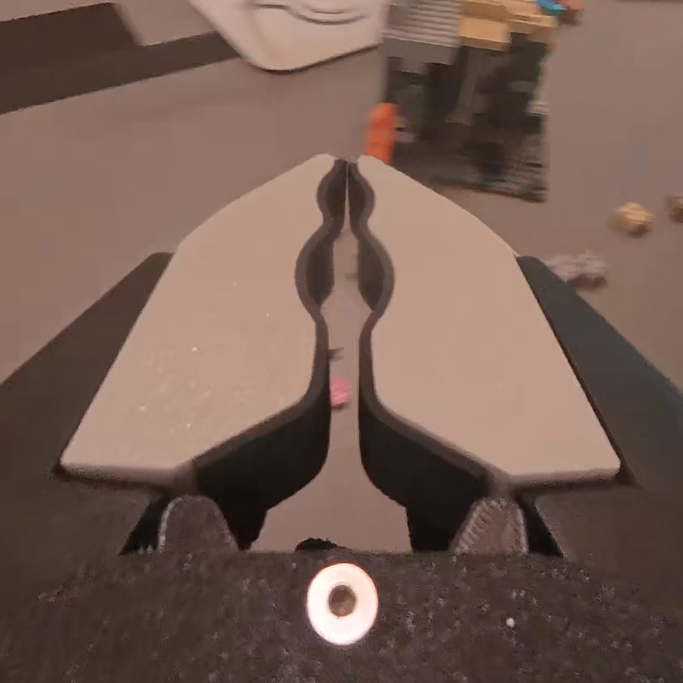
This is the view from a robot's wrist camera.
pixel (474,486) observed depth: 7cm
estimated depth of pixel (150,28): 47cm
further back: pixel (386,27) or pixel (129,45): Pixel (129,45)
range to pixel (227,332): 8cm
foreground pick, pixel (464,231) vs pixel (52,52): Pixel (464,231)
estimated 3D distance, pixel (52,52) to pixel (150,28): 8cm
